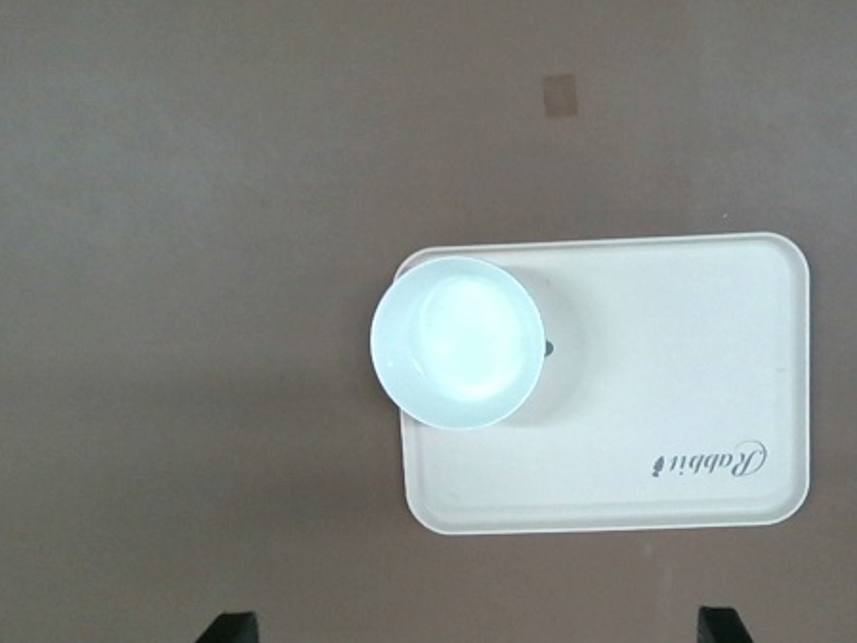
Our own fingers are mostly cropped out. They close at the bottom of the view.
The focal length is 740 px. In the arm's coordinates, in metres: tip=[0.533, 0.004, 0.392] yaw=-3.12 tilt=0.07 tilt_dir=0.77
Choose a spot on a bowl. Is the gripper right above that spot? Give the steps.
Bowl: at (457, 331)
Where the gripper would land: (541, 367)
Offset right in the picture ≈ -0.063 m
Offset up in the picture ≈ 0.020 m
Picture right, in the arm's axes = (cos(yaw), sin(yaw)) = (cos(-3.12), sin(-3.12)) = (-1.000, -0.022)
Picture up, in the arm's axes = (-sin(yaw), cos(yaw)) = (0.022, -1.000)
Move = offset right × picture right + offset up × picture up = -0.063 × (-1.000, -0.022) + 0.020 × (0.022, -1.000) = (0.063, -0.019) m
Target = tip + move = (0.533, 0.004) + (0.063, -0.019) = (0.596, -0.015) m
Length of the move = √(0.063² + (-0.019)²) = 0.066 m
Lined up (within 0.02 m)? 0.066 ≥ 0.02, so no
